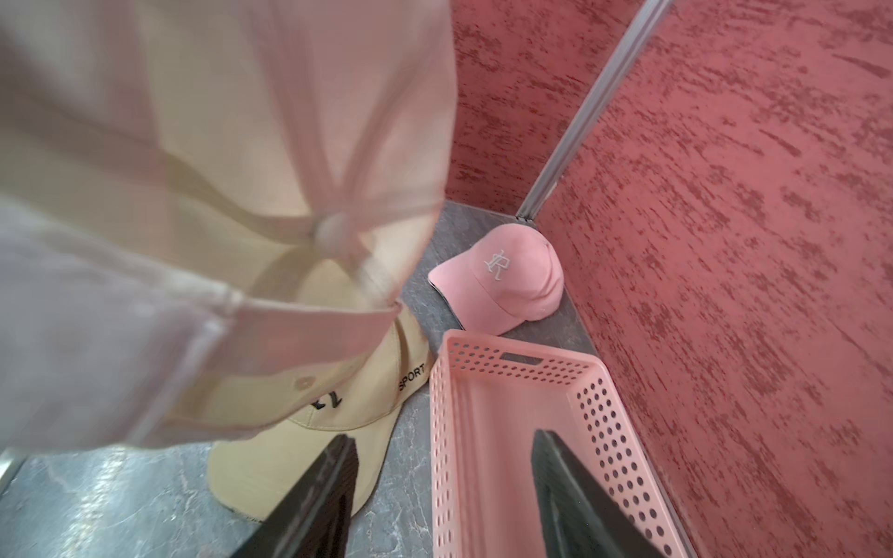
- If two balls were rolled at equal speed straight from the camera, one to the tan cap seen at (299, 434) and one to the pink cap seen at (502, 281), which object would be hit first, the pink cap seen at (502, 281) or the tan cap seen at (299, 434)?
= the tan cap
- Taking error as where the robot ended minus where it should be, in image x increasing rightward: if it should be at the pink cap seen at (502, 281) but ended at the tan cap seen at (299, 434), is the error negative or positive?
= negative
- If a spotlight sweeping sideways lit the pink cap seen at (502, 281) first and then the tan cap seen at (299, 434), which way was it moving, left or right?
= left
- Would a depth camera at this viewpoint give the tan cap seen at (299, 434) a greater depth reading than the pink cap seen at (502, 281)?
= no
